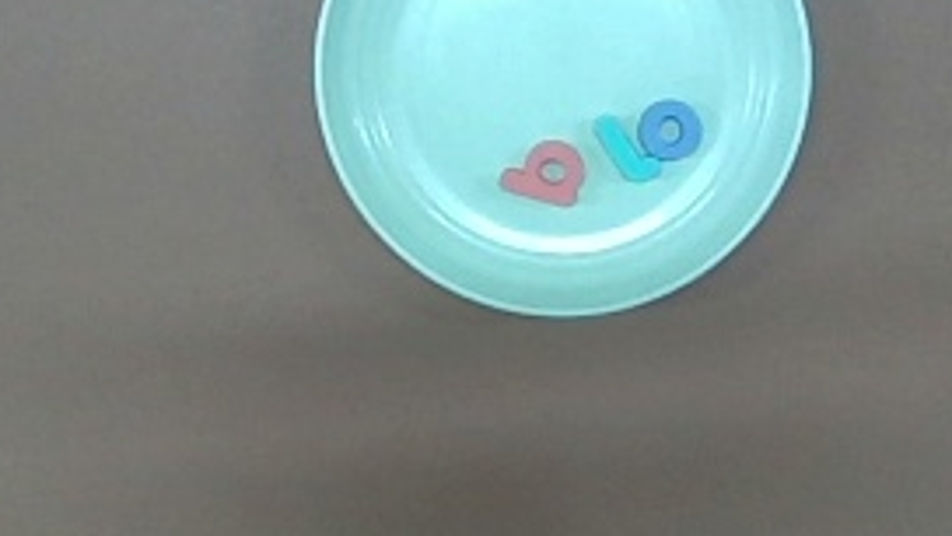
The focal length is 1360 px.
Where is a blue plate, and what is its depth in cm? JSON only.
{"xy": [558, 43], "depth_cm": 55.8}
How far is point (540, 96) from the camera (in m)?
0.56
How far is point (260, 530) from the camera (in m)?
0.59
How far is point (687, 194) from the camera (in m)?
0.56
